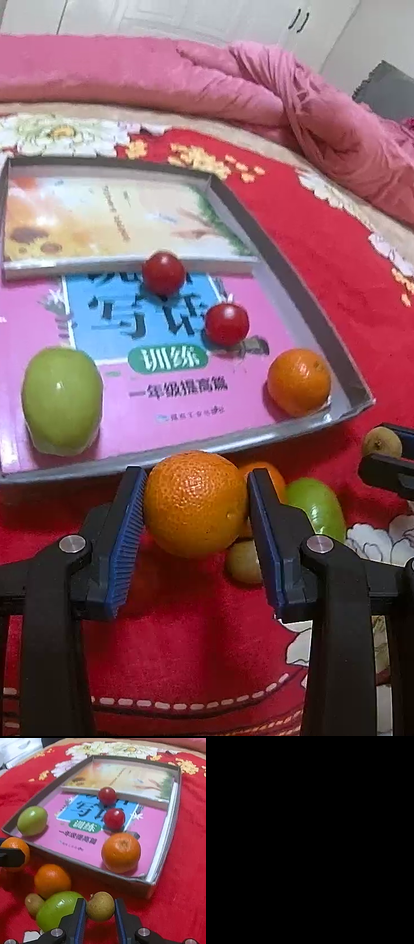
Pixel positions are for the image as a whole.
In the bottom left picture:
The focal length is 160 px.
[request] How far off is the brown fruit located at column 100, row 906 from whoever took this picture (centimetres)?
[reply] Its depth is about 10.6 cm.
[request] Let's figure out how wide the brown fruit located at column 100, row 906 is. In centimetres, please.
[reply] 2.1 cm or so.
